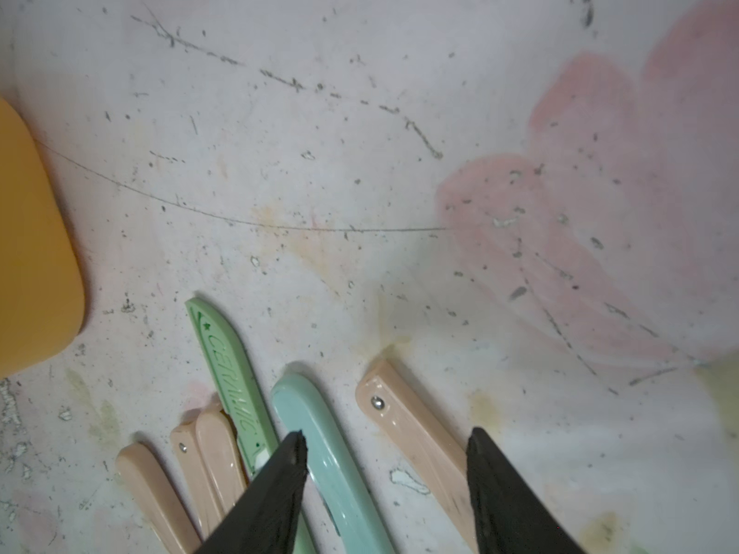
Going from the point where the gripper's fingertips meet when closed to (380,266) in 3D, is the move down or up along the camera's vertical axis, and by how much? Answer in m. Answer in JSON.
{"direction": "up", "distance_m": 0.053}

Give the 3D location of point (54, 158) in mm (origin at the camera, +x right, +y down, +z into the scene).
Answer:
(-172, -61, 176)

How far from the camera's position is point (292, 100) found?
0.409 feet

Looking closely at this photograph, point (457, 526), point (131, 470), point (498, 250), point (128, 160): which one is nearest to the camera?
point (498, 250)

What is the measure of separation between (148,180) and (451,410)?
6.83 inches

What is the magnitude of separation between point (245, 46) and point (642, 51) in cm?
13.9

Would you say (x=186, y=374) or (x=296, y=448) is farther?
(x=186, y=374)

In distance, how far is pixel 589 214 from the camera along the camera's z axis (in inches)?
3.86

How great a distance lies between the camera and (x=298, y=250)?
0.136 metres

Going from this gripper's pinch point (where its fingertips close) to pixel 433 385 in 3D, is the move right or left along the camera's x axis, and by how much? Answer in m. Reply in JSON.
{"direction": "right", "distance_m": 0.022}

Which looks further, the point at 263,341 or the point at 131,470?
the point at 131,470

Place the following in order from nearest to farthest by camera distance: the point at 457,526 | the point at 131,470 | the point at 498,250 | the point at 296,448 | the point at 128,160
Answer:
the point at 296,448 → the point at 498,250 → the point at 457,526 → the point at 128,160 → the point at 131,470

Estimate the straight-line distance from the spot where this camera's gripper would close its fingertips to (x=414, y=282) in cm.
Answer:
5.6

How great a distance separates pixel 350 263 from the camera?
0.129m

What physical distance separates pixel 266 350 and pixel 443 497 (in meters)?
0.099

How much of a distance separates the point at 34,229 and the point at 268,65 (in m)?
0.144

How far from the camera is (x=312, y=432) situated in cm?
13.9

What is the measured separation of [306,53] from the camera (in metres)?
0.119

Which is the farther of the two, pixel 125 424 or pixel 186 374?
pixel 125 424

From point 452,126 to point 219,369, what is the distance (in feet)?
0.476

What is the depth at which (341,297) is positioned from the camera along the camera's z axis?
13.3cm

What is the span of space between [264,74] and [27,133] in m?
0.147

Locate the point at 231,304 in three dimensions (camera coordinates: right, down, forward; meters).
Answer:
(-0.066, 0.012, 0.153)

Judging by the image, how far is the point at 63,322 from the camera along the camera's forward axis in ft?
0.571

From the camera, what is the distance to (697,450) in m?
0.100

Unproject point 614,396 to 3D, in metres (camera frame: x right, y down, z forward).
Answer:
(0.086, 0.039, 0.105)

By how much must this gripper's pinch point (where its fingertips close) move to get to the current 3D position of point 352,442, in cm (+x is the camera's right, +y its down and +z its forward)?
(-1.2, 2.2, 4.9)
